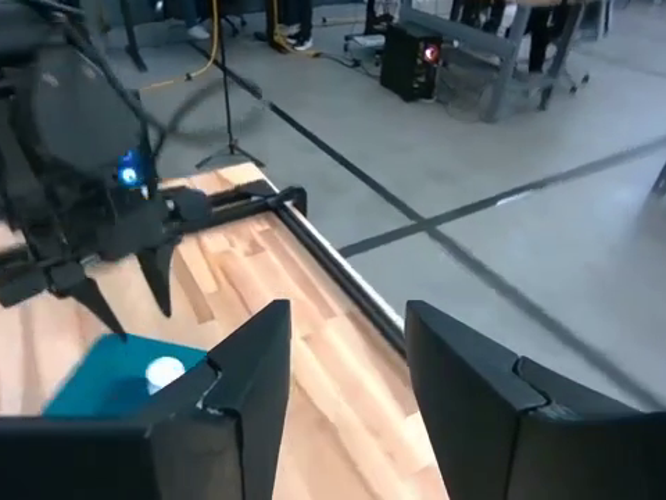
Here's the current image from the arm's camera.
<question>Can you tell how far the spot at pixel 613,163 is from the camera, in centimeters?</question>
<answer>299.0 cm</answer>
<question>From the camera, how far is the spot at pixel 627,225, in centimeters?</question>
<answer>243.4 cm</answer>
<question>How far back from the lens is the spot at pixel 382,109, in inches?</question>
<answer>139.2 in</answer>
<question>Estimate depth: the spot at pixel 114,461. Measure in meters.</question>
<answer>0.033 m</answer>
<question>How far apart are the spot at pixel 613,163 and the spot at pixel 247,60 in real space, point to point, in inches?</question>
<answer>129.4 in</answer>
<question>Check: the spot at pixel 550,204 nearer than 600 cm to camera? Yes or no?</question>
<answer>yes</answer>
